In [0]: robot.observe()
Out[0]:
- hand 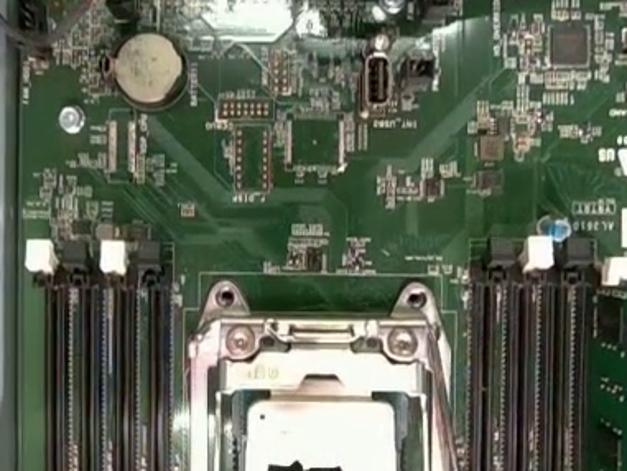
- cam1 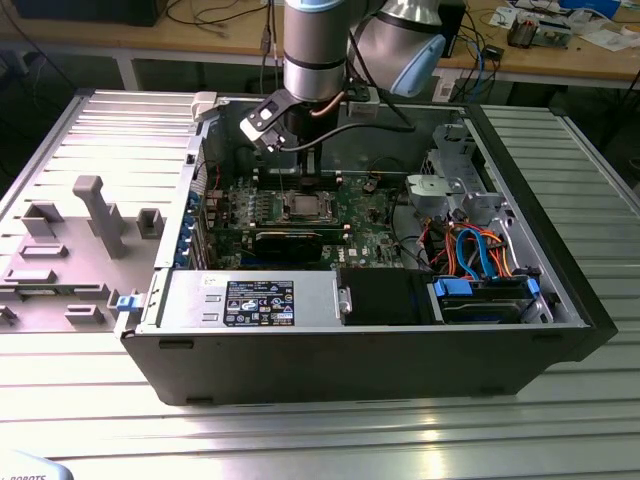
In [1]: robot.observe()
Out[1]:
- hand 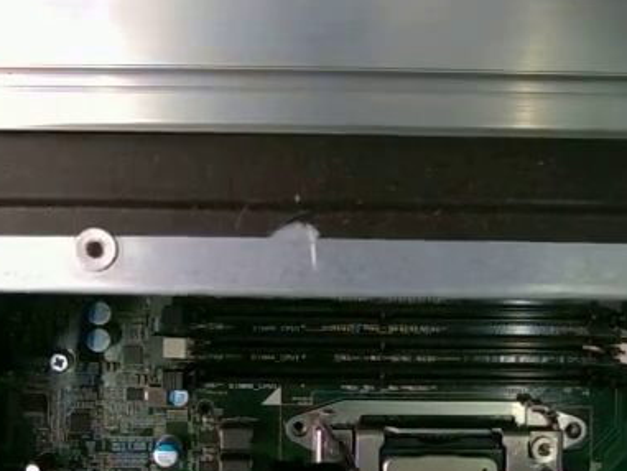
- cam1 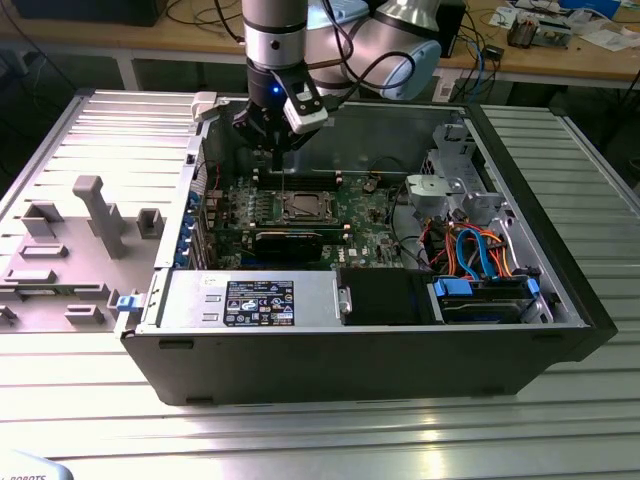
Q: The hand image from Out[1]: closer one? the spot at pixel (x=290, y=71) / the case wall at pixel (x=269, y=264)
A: The case wall at pixel (x=269, y=264).
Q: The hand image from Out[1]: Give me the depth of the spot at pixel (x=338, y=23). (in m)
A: 0.245 meters.
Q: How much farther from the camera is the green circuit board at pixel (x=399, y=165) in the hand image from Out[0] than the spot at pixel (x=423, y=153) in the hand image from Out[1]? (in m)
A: 0.118 meters.
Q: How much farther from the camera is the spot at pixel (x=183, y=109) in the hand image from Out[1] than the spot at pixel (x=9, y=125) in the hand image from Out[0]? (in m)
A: 0.056 meters.
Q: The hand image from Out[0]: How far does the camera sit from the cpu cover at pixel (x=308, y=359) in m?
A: 0.185 meters.
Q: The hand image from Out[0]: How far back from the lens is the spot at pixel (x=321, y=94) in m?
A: 0.192 meters.
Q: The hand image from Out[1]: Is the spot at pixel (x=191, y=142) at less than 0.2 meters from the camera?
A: Yes.
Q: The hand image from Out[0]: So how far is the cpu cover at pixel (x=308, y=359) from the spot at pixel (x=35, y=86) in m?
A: 0.114 meters.
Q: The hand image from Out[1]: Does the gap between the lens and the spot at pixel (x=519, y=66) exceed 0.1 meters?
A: Yes.
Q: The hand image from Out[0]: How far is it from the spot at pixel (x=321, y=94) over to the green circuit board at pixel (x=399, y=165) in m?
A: 0.031 meters.
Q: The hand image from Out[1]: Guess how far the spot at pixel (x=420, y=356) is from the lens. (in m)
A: 0.224 meters.
